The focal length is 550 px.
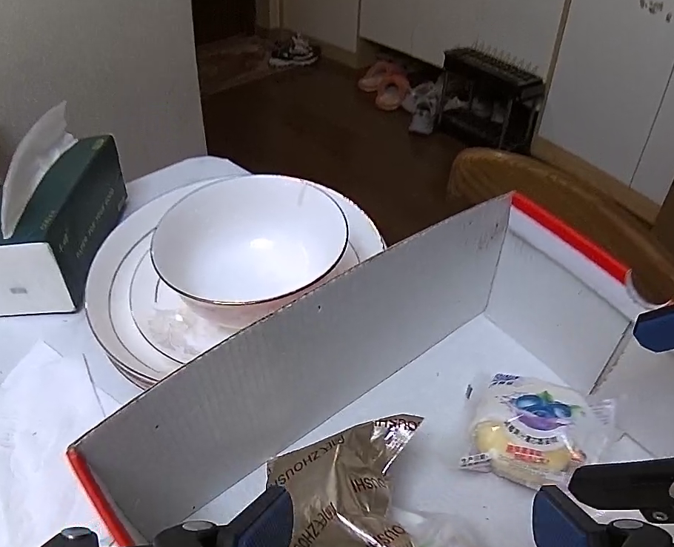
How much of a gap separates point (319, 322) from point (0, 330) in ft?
0.942

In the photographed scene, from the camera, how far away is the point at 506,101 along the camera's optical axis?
185.5 centimetres

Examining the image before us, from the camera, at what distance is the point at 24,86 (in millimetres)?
926

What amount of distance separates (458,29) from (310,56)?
2.785ft

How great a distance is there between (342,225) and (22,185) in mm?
245

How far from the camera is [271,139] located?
205.6 cm

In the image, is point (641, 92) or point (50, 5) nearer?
point (50, 5)

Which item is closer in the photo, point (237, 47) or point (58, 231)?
point (58, 231)

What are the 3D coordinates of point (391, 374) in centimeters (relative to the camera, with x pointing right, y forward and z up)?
(3.4, 34.6, -6.3)

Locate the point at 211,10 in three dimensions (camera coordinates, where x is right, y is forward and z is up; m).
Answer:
(-0.694, 2.670, 1.406)

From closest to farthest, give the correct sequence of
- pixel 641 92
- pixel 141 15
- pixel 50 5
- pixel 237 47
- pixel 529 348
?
pixel 529 348, pixel 50 5, pixel 141 15, pixel 641 92, pixel 237 47

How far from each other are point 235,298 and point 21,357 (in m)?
0.185

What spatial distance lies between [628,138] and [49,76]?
1.667 m

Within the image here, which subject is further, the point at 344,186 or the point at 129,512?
the point at 344,186

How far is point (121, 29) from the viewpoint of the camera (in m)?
1.008

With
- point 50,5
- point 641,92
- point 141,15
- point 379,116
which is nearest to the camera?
point 50,5

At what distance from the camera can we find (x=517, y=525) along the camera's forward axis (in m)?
0.271

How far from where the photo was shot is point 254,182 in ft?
1.169

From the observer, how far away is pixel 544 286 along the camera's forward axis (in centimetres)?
32.5

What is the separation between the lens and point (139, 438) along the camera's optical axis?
0.222m

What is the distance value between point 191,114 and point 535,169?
3.176 feet

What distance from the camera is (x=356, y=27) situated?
7.976 feet

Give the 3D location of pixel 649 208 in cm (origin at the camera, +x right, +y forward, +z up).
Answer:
(103.9, 166.5, 25.6)
